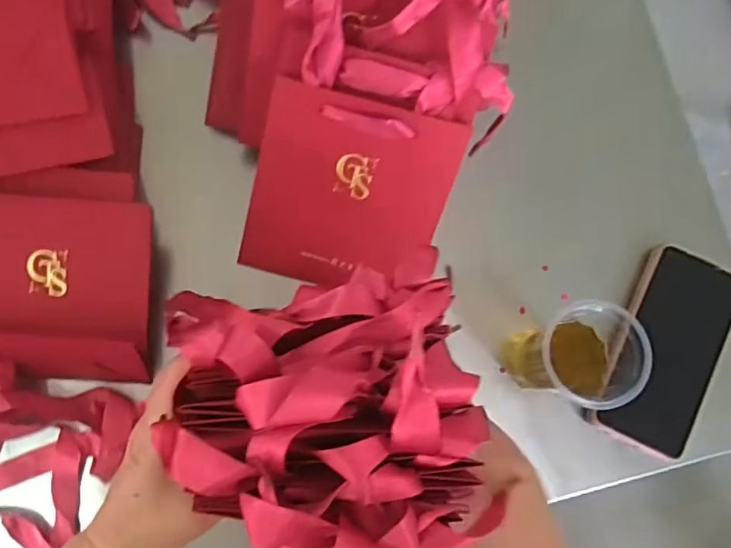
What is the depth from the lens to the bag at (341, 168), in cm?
40.5
